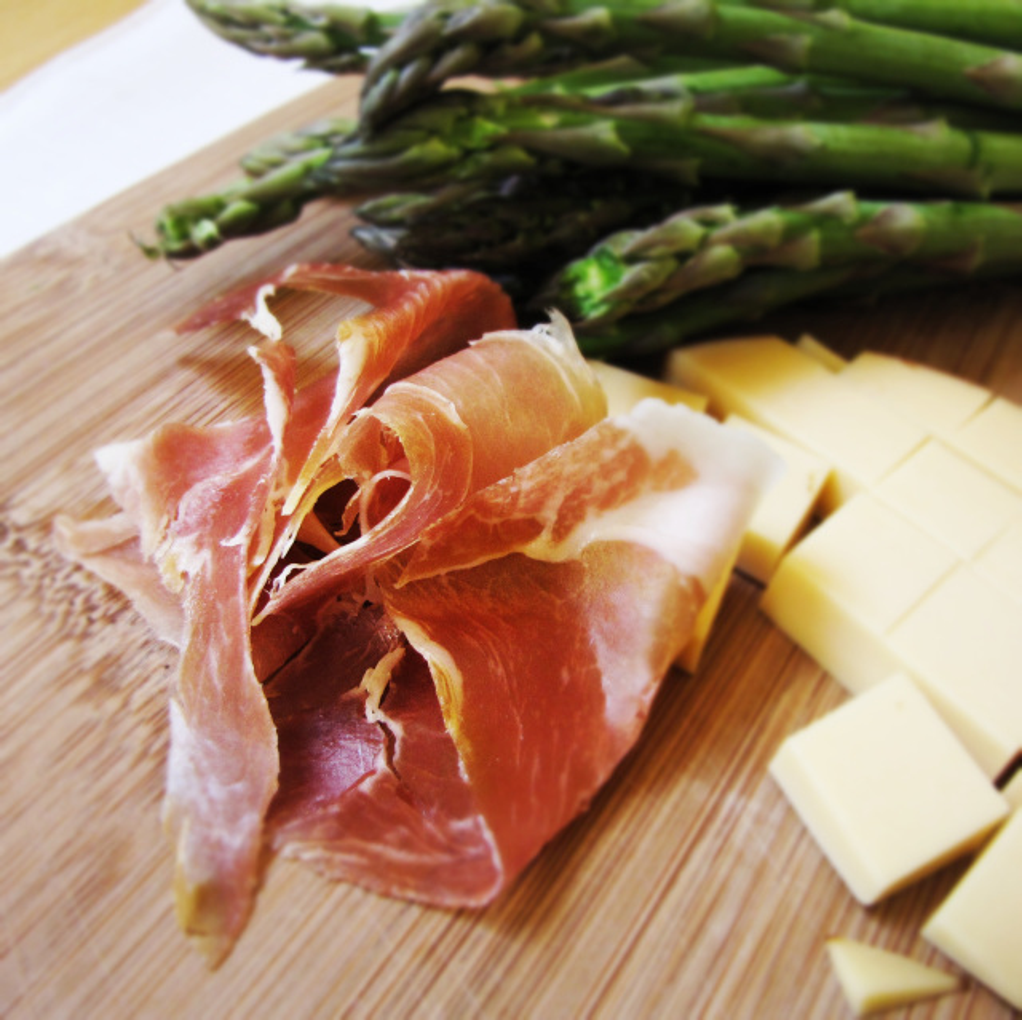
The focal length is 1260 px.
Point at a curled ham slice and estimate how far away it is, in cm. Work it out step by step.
Location: (409, 591)
Opposite edges: (179, 917), (591, 375)
Size in the image = √((591 − 179)² + (917 − 375)²) = 681 px
Physical size ≈ 9.5 cm
Depth = focal length × physical size / size in the image = 1260 × 9.5 / 681 = 17.6 cm
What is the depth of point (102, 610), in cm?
17.9
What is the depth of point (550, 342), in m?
0.187
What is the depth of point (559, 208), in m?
0.217
